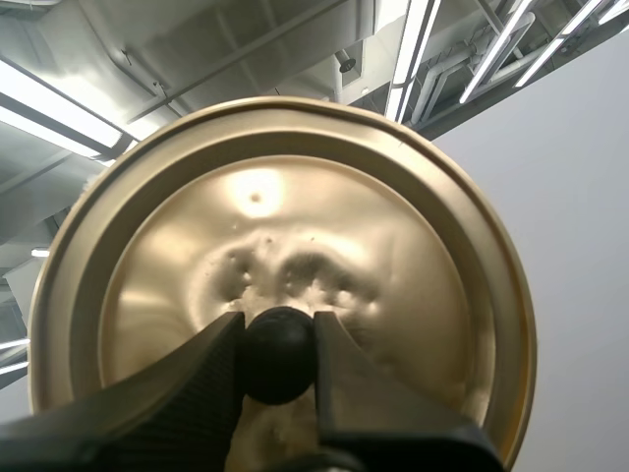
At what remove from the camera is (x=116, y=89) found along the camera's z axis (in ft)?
6.62

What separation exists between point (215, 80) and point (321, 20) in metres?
0.68

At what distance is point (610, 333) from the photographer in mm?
475

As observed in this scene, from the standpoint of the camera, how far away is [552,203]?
1.774 ft

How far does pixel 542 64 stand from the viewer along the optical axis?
143.88 inches

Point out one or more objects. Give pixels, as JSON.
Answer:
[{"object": "golden lid", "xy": [286, 217]}]

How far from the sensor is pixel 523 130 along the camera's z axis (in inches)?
22.99

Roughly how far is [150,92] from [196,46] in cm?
38.3

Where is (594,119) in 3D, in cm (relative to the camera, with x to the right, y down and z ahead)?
(39.9, -16.9, 55.4)

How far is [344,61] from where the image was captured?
9.447 ft

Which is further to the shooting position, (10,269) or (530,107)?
(10,269)

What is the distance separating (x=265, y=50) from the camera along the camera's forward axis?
2.11 metres

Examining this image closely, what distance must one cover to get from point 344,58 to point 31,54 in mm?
1931

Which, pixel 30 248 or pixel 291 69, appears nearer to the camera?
pixel 291 69

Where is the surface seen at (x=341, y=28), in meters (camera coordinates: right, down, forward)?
(0.113, -1.170, 2.145)

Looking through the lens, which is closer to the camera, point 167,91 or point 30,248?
point 167,91

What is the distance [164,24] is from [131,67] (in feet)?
0.99

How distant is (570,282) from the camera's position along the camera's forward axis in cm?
50.7
